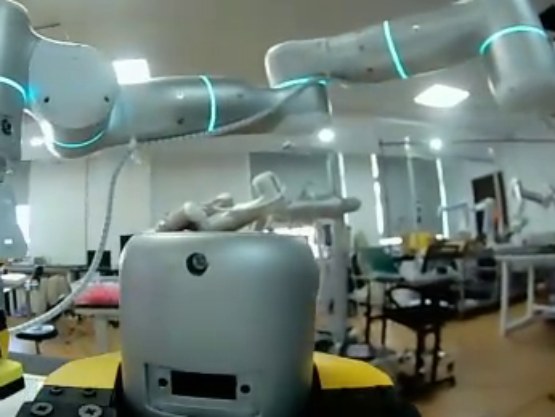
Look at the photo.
Q: Quick one: depth of the probe at 217,326? (in meters)
A: 0.07 meters.
Q: Quick one: depth of pixel 281,52? (in meters)
A: 0.54 meters.
Q: Quick one: depth of pixel 60,124? (in meters)
A: 0.29 meters.
Q: Quick one: depth of pixel 61,231? (in meters)
A: 4.07 meters.
Q: Quick one: depth of pixel 297,15? (in meters)
A: 2.32 meters.
